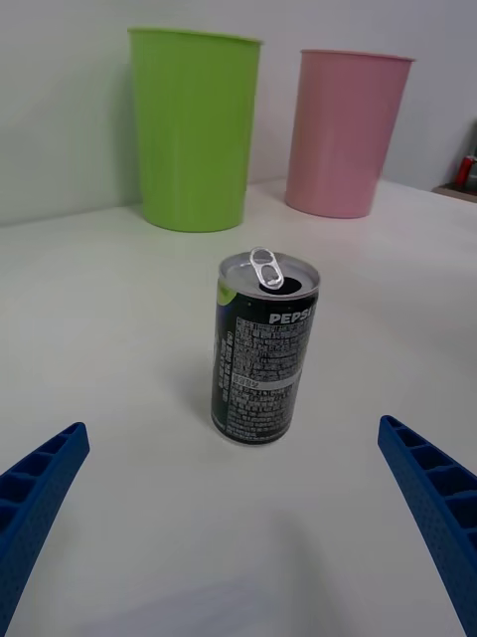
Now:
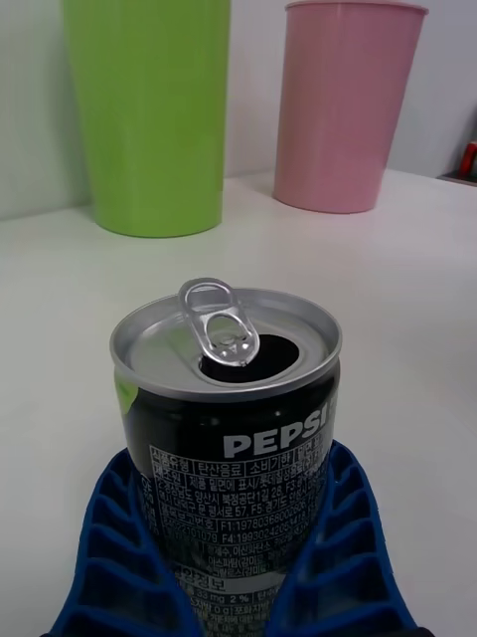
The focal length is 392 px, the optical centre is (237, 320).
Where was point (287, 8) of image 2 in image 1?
[302, 52]
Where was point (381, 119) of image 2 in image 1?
[375, 142]
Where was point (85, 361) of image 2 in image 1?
[157, 312]
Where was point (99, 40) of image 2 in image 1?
[162, 82]
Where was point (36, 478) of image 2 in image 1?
[140, 371]
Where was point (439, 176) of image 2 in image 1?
[435, 188]
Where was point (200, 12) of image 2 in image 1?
[237, 63]
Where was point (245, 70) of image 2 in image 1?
[265, 95]
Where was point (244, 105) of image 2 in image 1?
[263, 123]
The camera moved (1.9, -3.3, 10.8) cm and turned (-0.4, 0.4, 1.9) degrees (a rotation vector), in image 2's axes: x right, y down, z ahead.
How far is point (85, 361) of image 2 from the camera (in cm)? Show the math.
In image 1: (157, 312)
Lens distortion: small
Corrected for the turn = (157, 312) rotated by (0.4, -0.4, -1.9) degrees = (154, 312)
Shift in x = 154 − 85 = 69 px
Pixels from centre = 154 − 237 = -83 px
Depth = (focal length × move right − pixels from centre × move ahead) ÷ shift = (392 × 1.9 − (-83) × 10.8) ÷ 69 = (744.8 − (-896.4)) ÷ 69 = 1641.2 ÷ 69 = 23.8 cm
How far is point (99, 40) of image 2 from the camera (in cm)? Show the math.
In image 1: (162, 82)
Lens distortion: small
Corrected for the turn = (162, 82) rotated by (0.4, -0.4, -1.9) degrees = (151, 81)
Shift in x = 151 − 99 = 52 px
Pixels from centre = 151 − 237 = -86 px
Depth = (focal length × move right − pixels from centre × move ahead) ÷ shift = (392 × 1.9 − (-86) × 10.8) ÷ 52 = (744.8 − (-928.8)) ÷ 52 = 1673.6 ÷ 52 = 32.2 cm
